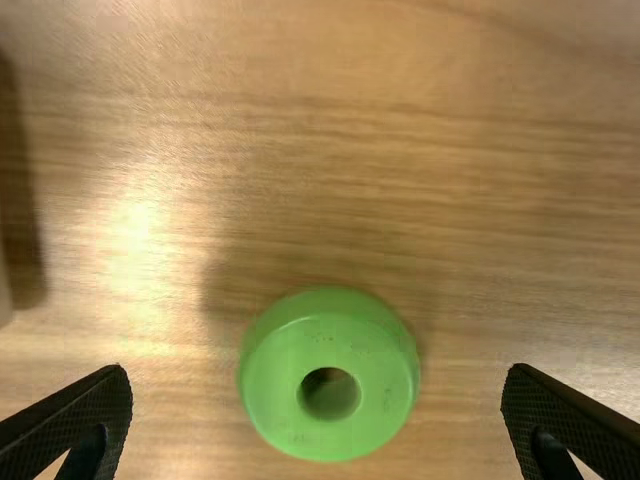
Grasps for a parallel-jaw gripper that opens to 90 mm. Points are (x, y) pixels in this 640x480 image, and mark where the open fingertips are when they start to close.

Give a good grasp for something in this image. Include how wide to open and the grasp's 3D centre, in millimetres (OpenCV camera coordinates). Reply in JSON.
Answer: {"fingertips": [[208, 364], [444, 355]], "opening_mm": 74, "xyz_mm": [4, 37, 121]}

